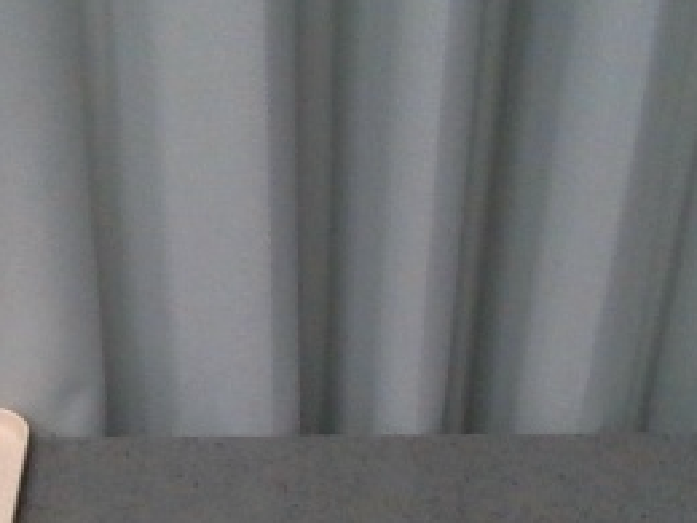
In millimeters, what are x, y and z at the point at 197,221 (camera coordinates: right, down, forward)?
(-87, -22, 611)

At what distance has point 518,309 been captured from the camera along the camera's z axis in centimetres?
67.2

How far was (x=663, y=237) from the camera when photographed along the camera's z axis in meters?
0.663

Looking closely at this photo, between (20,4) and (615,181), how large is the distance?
333 millimetres

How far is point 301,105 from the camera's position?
607 mm

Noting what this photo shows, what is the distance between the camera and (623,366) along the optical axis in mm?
681

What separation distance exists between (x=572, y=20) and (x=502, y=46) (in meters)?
0.039

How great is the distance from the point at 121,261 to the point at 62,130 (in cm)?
8.8

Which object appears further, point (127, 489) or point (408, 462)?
point (408, 462)

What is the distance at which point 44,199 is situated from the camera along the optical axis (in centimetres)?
59.3

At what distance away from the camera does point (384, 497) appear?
609 mm

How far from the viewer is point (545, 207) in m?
0.643

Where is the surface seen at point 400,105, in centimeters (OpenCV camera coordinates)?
(2.7, -8.3, 60.6)

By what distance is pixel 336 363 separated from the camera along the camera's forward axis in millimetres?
683

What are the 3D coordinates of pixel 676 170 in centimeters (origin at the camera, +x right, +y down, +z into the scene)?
(18.8, -5.1, 64.9)

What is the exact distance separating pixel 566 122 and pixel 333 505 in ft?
0.821

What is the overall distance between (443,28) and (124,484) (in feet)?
1.009

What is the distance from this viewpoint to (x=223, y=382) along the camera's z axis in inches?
25.84

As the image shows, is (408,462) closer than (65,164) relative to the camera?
No

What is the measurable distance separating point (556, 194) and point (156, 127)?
9.05 inches

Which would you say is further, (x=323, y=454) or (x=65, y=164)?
(x=323, y=454)
